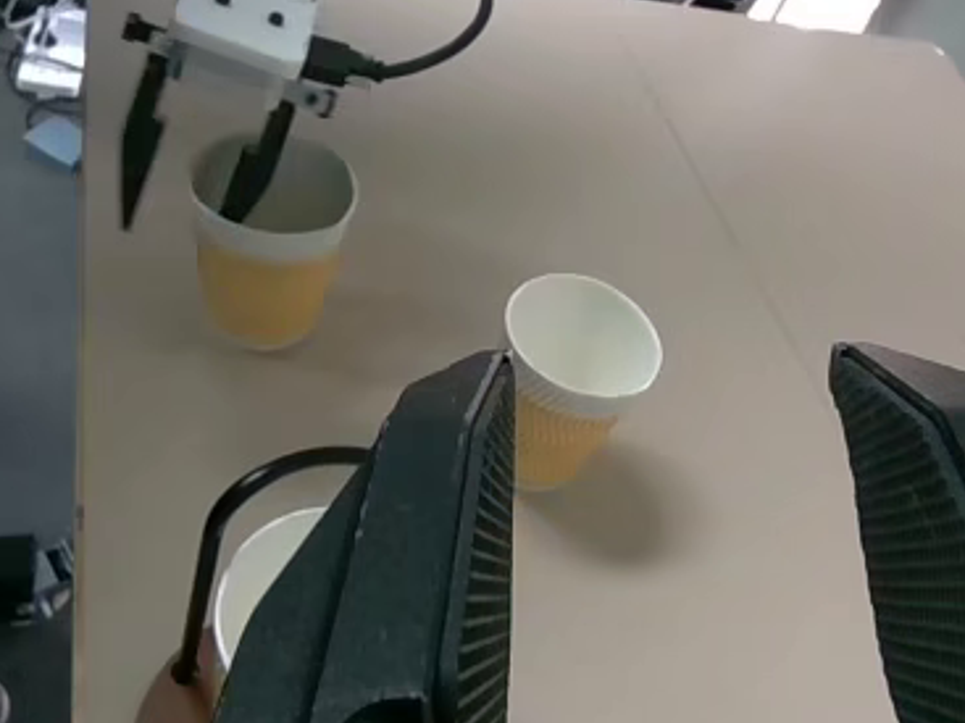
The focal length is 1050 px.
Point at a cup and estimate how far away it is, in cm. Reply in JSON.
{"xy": [585, 348], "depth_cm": 46.7}
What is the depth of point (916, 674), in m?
0.081
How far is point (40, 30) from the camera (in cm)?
165.8
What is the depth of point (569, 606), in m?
0.444
